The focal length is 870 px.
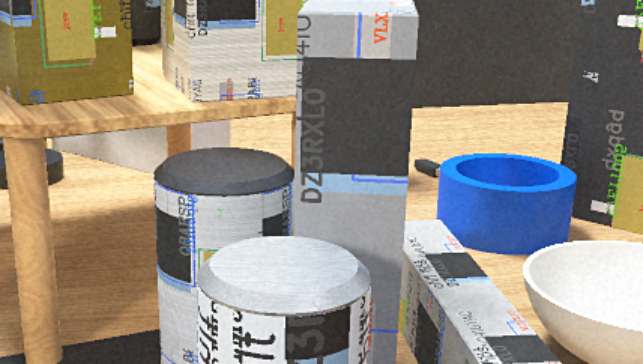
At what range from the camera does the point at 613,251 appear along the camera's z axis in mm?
540

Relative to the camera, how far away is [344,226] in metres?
0.305

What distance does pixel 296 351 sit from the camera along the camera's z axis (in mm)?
242

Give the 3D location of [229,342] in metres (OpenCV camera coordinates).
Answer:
(-0.027, 0.046, 0.246)

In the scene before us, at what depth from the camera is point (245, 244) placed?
27.6 centimetres

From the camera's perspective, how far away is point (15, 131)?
1.327 ft

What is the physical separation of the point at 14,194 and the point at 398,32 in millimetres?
236

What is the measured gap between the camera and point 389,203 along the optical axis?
30.1 cm

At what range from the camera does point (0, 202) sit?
0.710 m

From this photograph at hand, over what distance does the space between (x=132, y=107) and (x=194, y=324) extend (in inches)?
4.66

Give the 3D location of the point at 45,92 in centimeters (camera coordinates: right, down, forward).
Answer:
(-14.1, -4.6, 44.1)

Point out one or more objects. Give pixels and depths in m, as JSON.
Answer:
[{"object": "box", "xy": [475, 351], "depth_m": 0.387}]

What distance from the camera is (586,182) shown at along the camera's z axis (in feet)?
2.293
